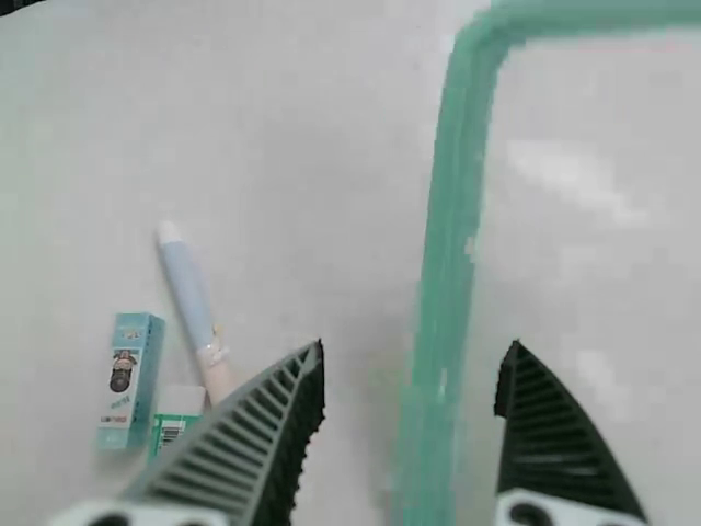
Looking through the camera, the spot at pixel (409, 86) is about 279 mm away.
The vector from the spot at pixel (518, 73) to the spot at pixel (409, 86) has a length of 60 mm.
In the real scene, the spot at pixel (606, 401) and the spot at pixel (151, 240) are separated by 231 mm, point to point.
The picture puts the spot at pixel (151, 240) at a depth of 261 mm.
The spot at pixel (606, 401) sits 213 mm from the camera.
